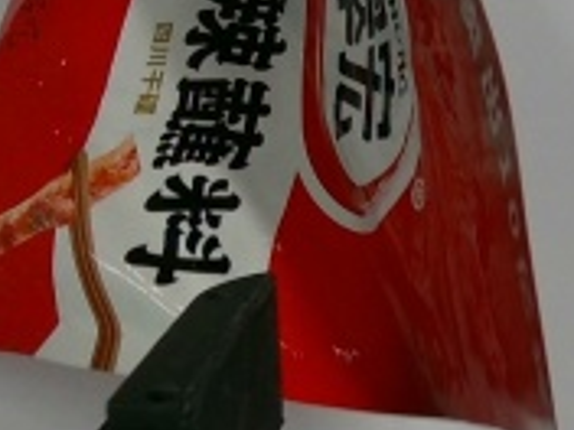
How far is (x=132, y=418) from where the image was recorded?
6.8 cm

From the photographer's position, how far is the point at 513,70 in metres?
0.25

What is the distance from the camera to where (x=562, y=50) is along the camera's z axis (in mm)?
254

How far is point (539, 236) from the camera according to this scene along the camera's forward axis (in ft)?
0.74

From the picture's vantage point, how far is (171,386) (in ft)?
0.23

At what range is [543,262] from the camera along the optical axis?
22.0cm

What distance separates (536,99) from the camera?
245 mm

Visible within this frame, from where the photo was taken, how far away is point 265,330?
93mm

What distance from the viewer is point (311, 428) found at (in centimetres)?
20.2
